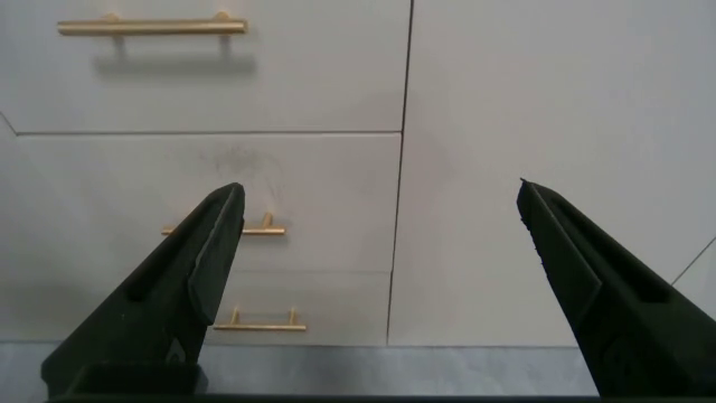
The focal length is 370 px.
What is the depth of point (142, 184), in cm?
40.5
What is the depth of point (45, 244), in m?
0.481
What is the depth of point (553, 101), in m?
0.329
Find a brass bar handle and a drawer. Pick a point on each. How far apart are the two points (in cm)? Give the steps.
Brass bar handle: at (219, 26), depth ~ 26.5 cm
Drawer: at (307, 74), depth ~ 31.5 cm
Difference in the image plane ~ 6.0 cm
Depth difference = 31.5 - 26.5 = 5.0 cm
Distance = sqrt(difference in the image plane**2 + depth difference**2) = sqrt(6.0**2 + 5.0**2) = 7.8 cm
